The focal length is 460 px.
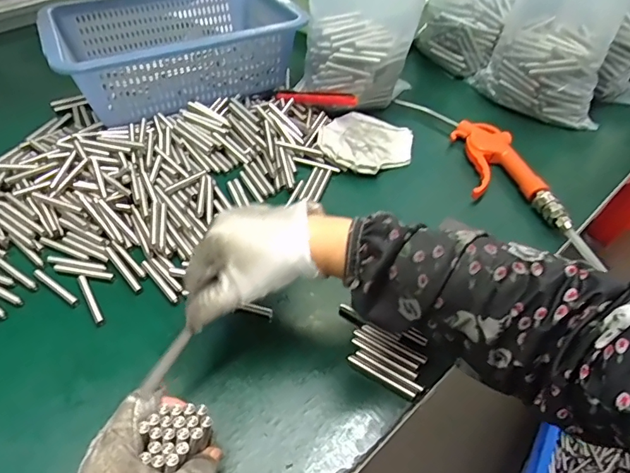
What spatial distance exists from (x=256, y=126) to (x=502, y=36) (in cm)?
36.9

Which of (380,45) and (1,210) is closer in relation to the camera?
(1,210)

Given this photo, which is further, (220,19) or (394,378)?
(220,19)

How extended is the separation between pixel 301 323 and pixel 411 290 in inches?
8.09

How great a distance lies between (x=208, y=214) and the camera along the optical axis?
1.586 ft

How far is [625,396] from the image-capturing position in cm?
23.7

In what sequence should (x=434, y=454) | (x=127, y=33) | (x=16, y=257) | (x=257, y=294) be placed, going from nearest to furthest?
(x=257, y=294) → (x=16, y=257) → (x=127, y=33) → (x=434, y=454)

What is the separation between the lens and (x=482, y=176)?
1.764 feet

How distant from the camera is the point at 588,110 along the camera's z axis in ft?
2.06

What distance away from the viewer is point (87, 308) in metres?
0.41

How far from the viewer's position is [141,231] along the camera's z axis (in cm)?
45.4

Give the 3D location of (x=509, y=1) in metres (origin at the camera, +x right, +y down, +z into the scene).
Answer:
(0.276, -0.334, 0.674)

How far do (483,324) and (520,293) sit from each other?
2.9 cm

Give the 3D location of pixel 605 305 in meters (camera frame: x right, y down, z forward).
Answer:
(0.165, 0.039, 0.271)

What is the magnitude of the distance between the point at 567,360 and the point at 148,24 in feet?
2.35

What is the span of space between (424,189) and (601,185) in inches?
13.36

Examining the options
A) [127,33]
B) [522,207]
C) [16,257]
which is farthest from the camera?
[127,33]

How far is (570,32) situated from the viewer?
2.017 ft

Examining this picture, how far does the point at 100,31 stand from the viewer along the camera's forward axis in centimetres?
67.4

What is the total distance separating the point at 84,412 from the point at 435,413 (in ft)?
2.59

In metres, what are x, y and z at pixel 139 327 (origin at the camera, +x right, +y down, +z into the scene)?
(-0.151, 0.078, 0.394)

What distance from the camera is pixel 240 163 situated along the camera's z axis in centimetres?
54.6

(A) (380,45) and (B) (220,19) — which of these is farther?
(B) (220,19)
